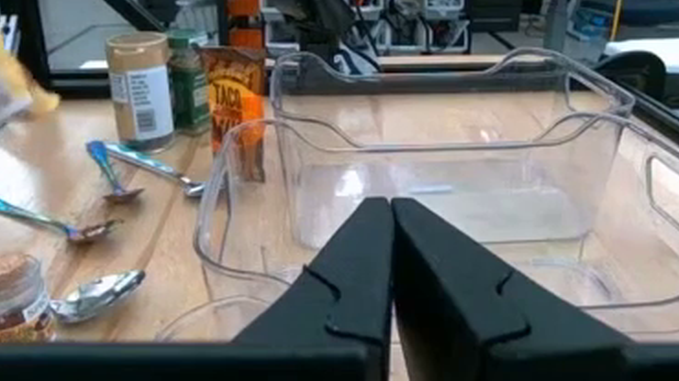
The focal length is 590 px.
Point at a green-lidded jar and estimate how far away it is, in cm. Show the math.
Pixel: (186, 70)
Edge pixels: (186, 29), (190, 132)
Size in the image = √((190 - 186)² + (132 - 29)²) = 103 px
True size ≈ 10.7 cm
Depth = focal length × true size / size in the image = 590 × 10.7 / 103 = 61.3 cm
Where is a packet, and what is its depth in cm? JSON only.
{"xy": [235, 66], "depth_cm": 51.2}
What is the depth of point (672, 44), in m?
1.943
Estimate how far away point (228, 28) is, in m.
2.795
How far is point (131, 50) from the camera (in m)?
0.555
